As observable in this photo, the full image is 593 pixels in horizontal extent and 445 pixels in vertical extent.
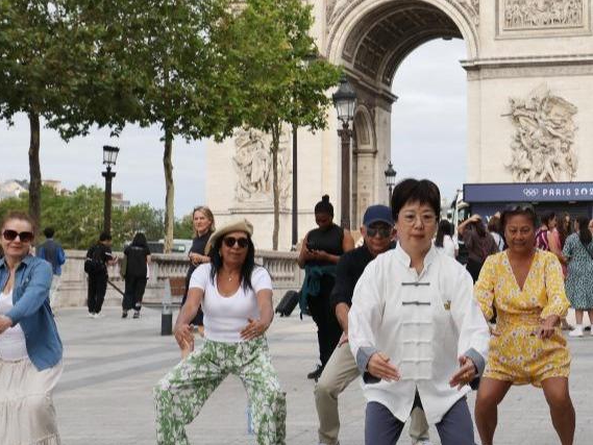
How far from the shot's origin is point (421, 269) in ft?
16.5

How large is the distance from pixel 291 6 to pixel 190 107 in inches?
264

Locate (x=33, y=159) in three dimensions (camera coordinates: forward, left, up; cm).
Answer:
(2886, 616, 148)

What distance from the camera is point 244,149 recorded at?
143 ft

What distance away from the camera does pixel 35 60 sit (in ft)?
89.9

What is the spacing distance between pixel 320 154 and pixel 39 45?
15787mm

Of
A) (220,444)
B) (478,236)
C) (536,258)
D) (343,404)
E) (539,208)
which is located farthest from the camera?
(539,208)

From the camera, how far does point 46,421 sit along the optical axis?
277 inches

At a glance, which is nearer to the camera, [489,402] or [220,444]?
[489,402]

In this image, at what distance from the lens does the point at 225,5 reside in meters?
37.3

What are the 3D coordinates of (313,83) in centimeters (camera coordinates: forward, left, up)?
(3698, -51, 426)

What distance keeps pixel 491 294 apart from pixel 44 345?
263 cm

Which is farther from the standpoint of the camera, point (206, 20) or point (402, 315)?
point (206, 20)

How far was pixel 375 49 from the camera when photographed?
46.4 metres

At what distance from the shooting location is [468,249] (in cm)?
1646

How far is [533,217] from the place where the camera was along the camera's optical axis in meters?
6.50

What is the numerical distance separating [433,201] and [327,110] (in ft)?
124

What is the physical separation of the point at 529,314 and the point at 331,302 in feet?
5.26

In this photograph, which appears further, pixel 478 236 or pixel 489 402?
pixel 478 236

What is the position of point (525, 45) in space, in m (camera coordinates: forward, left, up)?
(40.05, -7.72, 5.98)

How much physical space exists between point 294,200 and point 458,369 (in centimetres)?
2832

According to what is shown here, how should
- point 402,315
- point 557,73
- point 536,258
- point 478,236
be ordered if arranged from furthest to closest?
point 557,73 → point 478,236 → point 536,258 → point 402,315

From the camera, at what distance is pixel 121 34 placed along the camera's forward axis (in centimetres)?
3061
